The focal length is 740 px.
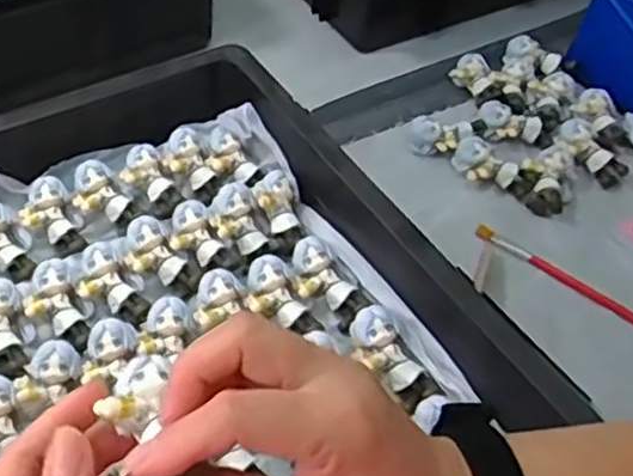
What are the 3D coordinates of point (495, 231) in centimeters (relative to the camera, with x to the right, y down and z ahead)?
(13.2, -0.7, 58.7)

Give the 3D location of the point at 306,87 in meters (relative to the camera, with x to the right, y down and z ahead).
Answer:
(-0.011, -0.153, 0.746)

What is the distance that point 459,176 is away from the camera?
2.022ft

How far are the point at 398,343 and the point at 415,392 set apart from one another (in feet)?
0.096

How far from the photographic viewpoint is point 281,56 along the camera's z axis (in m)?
0.758

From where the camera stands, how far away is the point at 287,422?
0.846 ft

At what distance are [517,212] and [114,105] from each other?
330mm

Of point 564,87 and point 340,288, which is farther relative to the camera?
point 564,87

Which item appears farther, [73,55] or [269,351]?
[73,55]

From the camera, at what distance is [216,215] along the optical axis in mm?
515

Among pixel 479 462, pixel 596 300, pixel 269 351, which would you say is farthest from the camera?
pixel 596 300

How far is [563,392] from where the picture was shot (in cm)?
40.6

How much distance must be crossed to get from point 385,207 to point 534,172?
0.589ft

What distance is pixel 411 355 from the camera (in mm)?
469

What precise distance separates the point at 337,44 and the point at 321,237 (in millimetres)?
282

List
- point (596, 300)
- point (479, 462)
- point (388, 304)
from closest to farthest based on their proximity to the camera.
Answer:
point (479, 462)
point (388, 304)
point (596, 300)

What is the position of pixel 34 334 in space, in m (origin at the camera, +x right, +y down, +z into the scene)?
(-0.179, 0.062, 0.456)

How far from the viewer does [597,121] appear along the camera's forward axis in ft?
2.094

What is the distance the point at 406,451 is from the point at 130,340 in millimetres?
210

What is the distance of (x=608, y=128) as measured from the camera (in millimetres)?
629

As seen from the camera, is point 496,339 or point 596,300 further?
point 596,300

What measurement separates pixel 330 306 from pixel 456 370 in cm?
8.7

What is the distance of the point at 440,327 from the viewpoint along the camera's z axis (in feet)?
1.520
